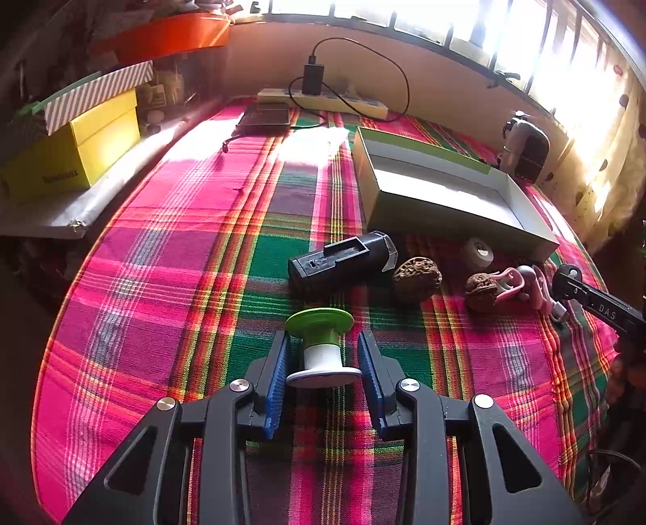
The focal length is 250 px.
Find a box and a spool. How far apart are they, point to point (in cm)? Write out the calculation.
Box: pixel (416, 186), depth ≈ 25.0 cm
Spool: pixel (319, 327), depth ≈ 11.3 cm
Gap across the image ≈ 16.0 cm
Depth gap = 25.0 - 11.3 = 13.7 cm
Straight-line distance = √(gap across the image² + depth gap²) = √(16.0² + 13.7²) = 21.1 cm
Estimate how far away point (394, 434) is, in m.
0.064
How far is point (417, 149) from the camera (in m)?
0.271
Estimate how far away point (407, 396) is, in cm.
7.2
